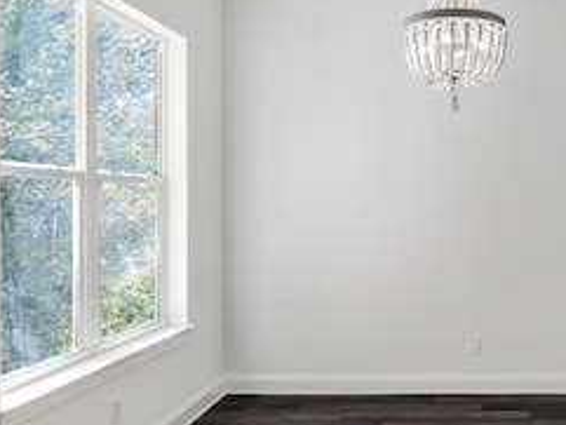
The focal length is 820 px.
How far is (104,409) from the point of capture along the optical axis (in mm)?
3699

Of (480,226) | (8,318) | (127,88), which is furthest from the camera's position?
(480,226)

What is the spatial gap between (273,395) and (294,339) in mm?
370

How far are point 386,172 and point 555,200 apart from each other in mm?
1088

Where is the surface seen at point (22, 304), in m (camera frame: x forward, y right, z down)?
(3.26, -0.92, 0.33)

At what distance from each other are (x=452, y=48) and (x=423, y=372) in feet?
8.43

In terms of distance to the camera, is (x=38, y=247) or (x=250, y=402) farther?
(x=250, y=402)

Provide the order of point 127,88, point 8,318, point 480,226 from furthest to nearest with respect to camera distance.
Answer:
point 480,226 > point 127,88 > point 8,318

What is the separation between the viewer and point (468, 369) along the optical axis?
5072 mm

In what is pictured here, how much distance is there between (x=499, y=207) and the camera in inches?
197

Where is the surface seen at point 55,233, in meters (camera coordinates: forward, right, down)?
(3.51, -0.87, 0.08)

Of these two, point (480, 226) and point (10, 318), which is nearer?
point (10, 318)

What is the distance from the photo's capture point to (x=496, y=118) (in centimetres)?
500

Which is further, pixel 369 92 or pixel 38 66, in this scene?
pixel 369 92

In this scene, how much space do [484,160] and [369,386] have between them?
63.4 inches

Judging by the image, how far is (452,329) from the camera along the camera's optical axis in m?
5.08

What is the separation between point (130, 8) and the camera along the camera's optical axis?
3.93m

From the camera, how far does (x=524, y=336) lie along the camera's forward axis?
498 cm

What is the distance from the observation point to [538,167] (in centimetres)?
494

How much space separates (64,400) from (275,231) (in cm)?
224

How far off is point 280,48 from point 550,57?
5.62ft

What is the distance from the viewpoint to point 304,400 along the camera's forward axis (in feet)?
16.8

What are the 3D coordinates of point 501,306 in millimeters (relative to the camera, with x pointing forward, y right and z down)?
(5007, 1377, 597)
